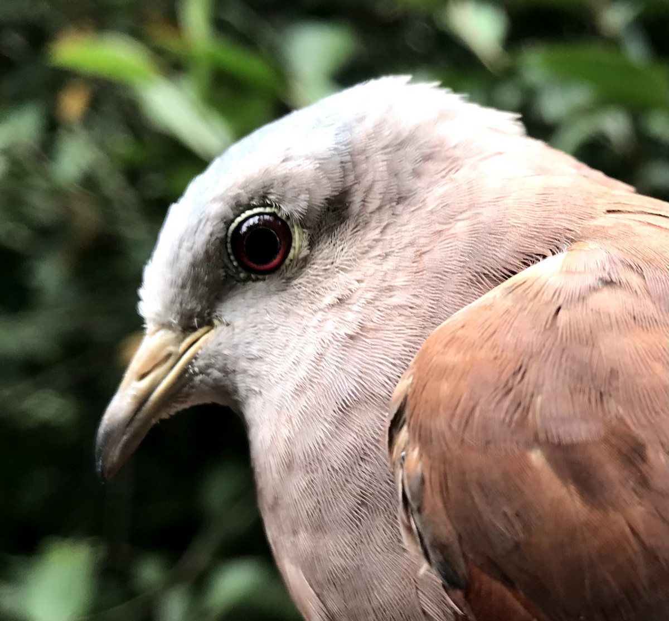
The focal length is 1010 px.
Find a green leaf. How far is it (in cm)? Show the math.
Pixel: (105, 57)
Edges: (50, 48), (157, 67)
Apparent size = √((157 − 50)² + (67 − 48)²) = 109 px
Real size ≈ 3.0 cm
Distance from the camera = focal length × real size ÷ apparent size = 1010 × 3.0 ÷ 109 = 27.8 cm
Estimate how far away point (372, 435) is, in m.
0.17
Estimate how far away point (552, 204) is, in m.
0.18
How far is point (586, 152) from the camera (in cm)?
35.4
